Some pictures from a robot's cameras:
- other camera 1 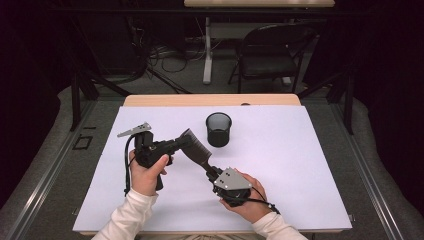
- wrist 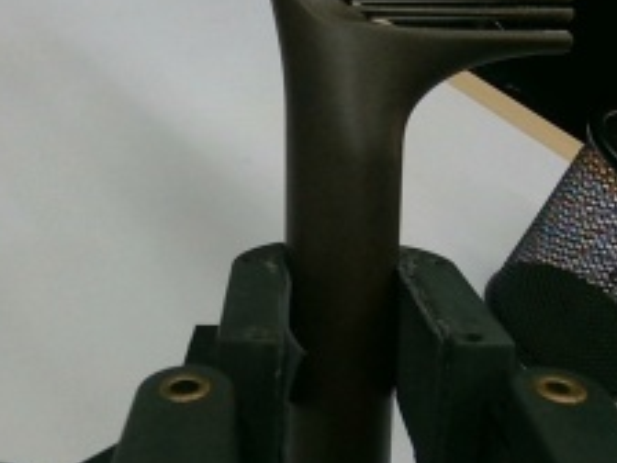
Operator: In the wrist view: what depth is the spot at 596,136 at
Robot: 0.231 meters.
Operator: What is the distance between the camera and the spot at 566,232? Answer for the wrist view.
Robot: 0.241 meters.
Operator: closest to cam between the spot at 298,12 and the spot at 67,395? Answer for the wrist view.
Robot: The spot at 298,12.
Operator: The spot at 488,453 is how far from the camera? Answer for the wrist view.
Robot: 0.072 meters.
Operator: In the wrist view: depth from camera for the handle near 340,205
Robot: 0.081 meters.
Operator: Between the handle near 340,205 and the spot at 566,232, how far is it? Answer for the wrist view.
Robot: 0.187 meters.
